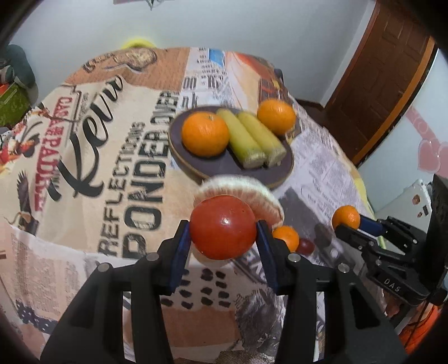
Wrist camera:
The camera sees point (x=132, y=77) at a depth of 29.9cm.
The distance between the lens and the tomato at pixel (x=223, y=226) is 10.1cm.
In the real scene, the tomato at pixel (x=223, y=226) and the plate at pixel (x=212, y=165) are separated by 13.0cm, point to point.
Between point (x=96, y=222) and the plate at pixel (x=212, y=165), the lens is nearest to point (x=96, y=222).
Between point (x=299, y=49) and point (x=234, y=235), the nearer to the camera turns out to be point (x=234, y=235).
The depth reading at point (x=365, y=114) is 129.9cm.
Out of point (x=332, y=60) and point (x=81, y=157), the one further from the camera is point (x=332, y=60).
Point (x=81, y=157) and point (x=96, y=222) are 10.1cm apart.
